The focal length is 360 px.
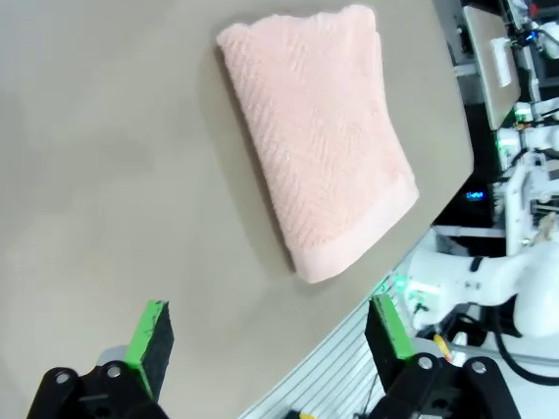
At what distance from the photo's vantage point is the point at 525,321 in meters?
0.589

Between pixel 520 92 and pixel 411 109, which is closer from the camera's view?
pixel 411 109

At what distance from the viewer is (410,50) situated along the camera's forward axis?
23.74 inches

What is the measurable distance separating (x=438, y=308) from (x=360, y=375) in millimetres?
255

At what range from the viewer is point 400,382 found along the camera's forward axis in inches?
3.52

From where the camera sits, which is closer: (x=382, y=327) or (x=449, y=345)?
(x=382, y=327)

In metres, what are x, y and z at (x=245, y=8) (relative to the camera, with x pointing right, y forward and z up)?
(-0.036, 0.343, 0.218)

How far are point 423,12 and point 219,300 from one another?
28.76 inches

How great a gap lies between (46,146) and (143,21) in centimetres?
14.0

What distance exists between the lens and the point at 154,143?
283mm

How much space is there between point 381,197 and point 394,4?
1.382 ft

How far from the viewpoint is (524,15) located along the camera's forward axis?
8.872 feet

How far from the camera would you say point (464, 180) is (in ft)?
2.556

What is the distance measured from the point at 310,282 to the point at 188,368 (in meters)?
0.150

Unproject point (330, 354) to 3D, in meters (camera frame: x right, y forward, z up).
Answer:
(0.103, 0.672, -0.292)

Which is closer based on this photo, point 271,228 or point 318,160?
point 318,160

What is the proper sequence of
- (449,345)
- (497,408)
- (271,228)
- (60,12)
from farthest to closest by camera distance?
(449,345), (271,228), (60,12), (497,408)

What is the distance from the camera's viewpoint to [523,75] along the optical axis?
2419 mm

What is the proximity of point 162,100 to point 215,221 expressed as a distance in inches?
4.70

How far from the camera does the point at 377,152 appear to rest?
0.410 meters

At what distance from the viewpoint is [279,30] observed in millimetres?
302

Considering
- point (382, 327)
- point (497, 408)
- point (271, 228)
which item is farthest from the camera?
point (271, 228)

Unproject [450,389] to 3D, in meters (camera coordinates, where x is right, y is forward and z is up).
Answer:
(0.052, 0.090, -0.054)
